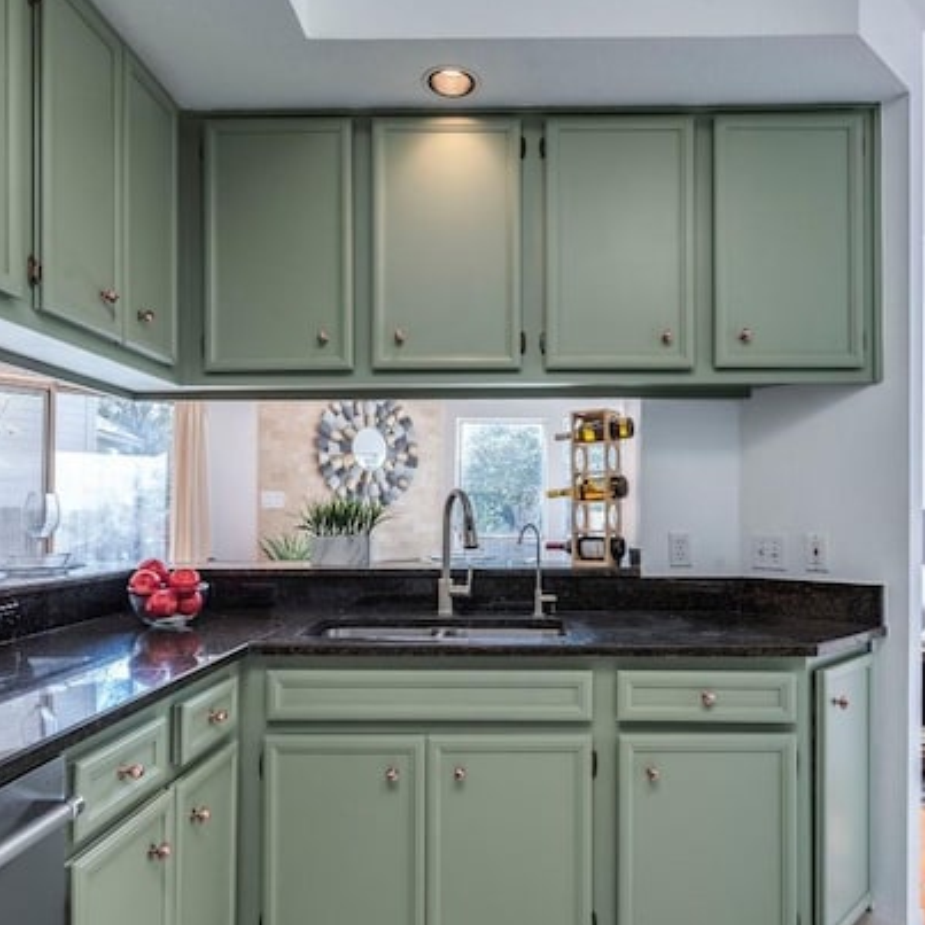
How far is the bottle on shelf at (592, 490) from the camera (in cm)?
257.6
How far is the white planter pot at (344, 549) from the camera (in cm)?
254.7
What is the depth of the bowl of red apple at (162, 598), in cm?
199.7
